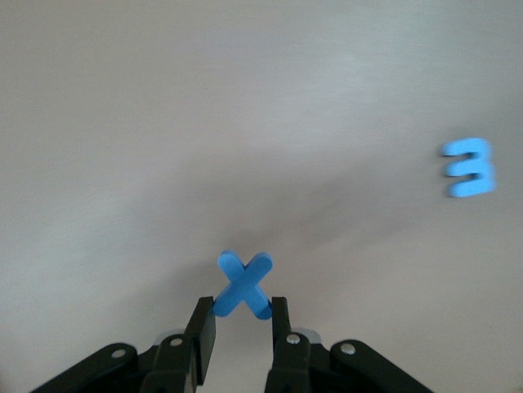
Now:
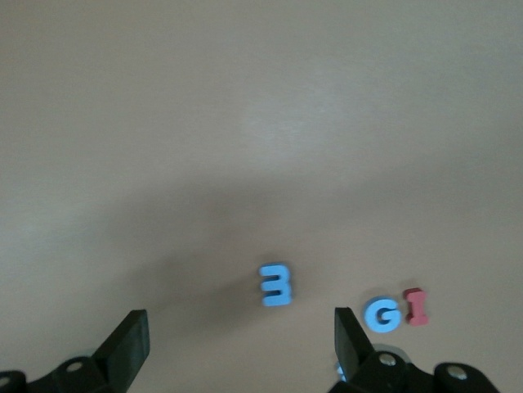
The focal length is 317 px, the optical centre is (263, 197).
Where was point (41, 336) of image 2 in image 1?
[153, 280]
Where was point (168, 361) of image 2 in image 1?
[311, 293]
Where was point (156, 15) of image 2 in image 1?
out of view
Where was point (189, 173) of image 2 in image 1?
[308, 32]
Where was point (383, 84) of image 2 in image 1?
out of view
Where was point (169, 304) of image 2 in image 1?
[303, 219]
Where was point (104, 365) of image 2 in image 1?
on the gripper
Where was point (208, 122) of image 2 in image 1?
out of view
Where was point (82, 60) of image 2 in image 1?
out of view
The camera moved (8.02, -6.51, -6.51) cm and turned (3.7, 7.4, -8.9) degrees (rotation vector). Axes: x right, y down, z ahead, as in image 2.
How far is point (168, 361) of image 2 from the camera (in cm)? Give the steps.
In image 1: (311, 293)
Lens distortion: small
Without the rotation = (311, 293) rotated by (-3.7, -7.4, 8.9) degrees = (253, 318)
Parallax in x = 253 - 168 = 85 px
Pixels from centre = 253 - 263 = -10 px
Depth = (focal length * move right - pixels from centre * move ahead) / parallax = (317 * 8.02 - (-10) * (-6.51)) / 85 = (2542.34 - 65.1) / 85 = 2477.24 / 85 = 29.1 cm
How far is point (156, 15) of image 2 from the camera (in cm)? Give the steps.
In image 1: out of view, so can't triangulate
Estimated depth: about 25.5 cm
